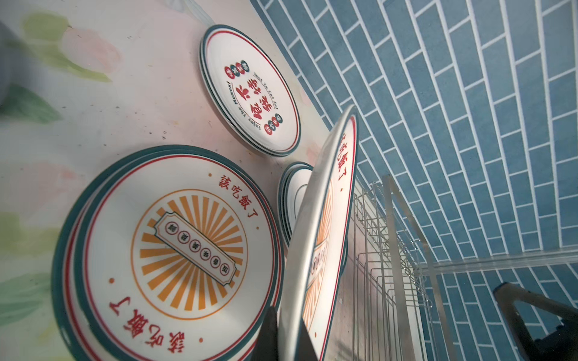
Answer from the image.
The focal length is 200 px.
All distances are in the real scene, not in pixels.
distance from point 484,131 to point 93,72 is roughly 76 cm
Point 279,168 is at a depth of 35 cm.
The estimated depth of point 93,72 from the camera is 18 cm.
Comparing point 484,131 with point 208,336, the nearer to the camera is point 208,336.
The vector from point 55,343 to point 377,102 has a length of 66 cm.
Comparing point 377,102 with point 55,343, the nearer to the camera is point 55,343.
Point 290,33 lies at roughly 50 cm from the camera.
